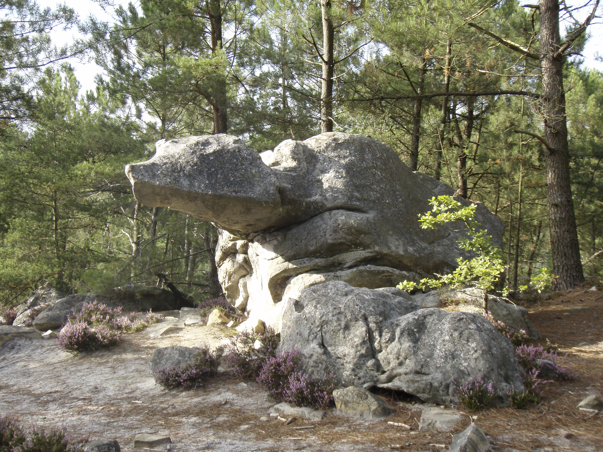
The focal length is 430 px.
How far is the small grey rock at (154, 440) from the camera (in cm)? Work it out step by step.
Opposite edges: (133, 441), (170, 439)
Real size: about 32.7 cm
Apparent size = sqrt((170 - 133)^2 + (441 - 439)^2) = 37 px
Depth = focal length * real size / apparent size = 430 * 32.7 / 37 = 380.0 cm
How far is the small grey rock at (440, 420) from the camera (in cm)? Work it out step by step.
Opposite edges: (420, 419), (462, 419)
Real size: about 36.9 cm
Apparent size = 462 - 420 = 42 px
Depth = focal length * real size / apparent size = 430 * 36.9 / 42 = 377.8 cm
